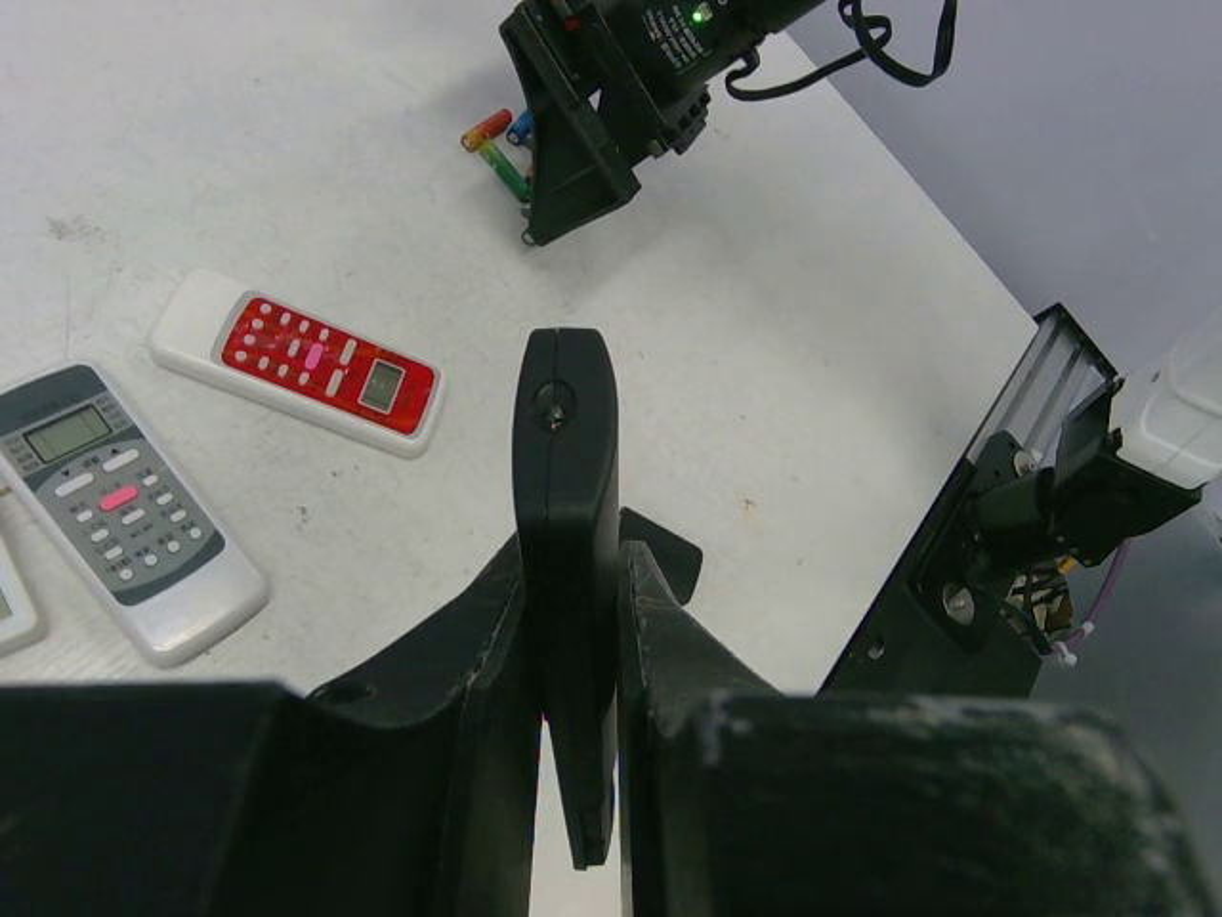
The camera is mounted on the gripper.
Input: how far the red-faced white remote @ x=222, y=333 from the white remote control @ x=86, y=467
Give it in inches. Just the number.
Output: 3.3
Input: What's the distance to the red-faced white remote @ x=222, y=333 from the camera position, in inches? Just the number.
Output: 13.7
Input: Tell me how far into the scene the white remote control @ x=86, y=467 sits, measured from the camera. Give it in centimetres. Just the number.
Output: 30.4
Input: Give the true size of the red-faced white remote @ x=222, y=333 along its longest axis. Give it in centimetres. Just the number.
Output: 13.1
